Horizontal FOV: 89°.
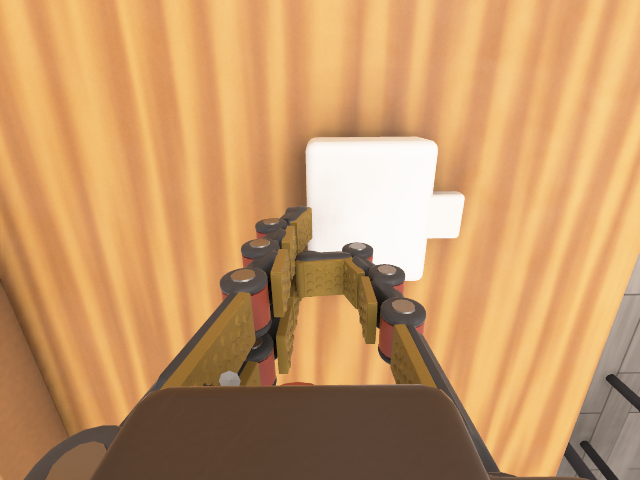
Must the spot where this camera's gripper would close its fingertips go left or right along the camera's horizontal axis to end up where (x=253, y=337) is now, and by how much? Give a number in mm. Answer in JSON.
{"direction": "left", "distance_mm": 19}

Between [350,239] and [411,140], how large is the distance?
71 mm

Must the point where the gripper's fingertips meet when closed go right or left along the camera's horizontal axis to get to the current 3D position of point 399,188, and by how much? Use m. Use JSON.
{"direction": "right", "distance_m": 0.050}

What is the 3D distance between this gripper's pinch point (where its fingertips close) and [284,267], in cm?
5.5

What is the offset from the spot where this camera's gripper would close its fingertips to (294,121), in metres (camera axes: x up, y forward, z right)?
(0.089, 0.052, -0.016)

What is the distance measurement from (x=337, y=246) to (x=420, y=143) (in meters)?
0.081

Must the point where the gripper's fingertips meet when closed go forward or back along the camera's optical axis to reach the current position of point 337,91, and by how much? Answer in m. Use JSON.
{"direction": "forward", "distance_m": 0.045}

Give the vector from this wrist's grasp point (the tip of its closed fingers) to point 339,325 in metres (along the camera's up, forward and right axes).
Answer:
(-0.066, 0.114, 0.018)

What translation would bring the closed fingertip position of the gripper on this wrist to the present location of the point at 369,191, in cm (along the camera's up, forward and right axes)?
(3.9, 3.1, 3.2)

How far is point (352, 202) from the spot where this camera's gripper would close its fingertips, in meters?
0.051

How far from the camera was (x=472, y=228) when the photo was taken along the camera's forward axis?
249 millimetres

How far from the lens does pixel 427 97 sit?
0.215 meters

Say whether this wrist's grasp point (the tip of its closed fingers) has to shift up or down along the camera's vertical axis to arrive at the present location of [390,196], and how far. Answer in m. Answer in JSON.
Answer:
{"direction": "up", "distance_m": 0.036}

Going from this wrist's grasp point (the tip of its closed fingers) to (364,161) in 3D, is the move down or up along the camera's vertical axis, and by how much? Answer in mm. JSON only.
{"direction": "up", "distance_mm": 55}

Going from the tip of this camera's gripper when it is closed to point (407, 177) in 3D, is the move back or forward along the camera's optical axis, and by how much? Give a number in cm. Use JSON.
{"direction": "forward", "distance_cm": 2.8}

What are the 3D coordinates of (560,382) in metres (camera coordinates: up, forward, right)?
(-0.135, 0.306, 0.227)

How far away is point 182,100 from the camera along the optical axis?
216mm

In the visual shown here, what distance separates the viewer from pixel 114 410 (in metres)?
0.319

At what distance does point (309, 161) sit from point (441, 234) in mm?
97

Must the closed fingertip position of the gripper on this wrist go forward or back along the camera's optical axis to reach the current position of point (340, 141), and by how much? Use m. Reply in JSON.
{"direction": "forward", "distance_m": 0.024}
